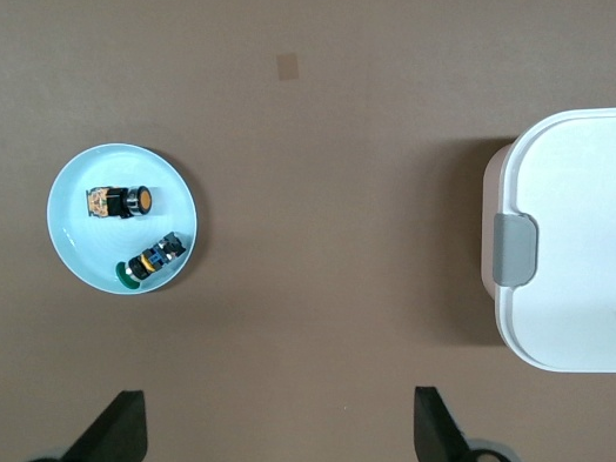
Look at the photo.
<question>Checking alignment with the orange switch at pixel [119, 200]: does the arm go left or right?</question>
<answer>left</answer>
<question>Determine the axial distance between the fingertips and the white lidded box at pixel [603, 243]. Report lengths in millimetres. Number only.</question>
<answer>235</answer>
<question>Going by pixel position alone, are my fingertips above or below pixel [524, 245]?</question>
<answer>below</answer>
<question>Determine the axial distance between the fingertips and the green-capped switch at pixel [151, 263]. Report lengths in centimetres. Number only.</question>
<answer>37.2</answer>
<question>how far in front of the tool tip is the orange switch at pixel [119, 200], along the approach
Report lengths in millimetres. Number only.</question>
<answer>373</answer>
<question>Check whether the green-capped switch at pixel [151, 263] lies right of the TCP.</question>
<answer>no</answer>
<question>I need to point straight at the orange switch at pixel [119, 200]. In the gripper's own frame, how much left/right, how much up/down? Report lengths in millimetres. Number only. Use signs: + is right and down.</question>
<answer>-215, -58</answer>
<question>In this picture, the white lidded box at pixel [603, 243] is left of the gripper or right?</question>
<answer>right</answer>
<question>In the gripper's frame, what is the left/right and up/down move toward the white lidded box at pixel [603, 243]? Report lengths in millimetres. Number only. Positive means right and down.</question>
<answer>266, -25</answer>
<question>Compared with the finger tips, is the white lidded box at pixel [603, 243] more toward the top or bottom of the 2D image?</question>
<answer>top</answer>
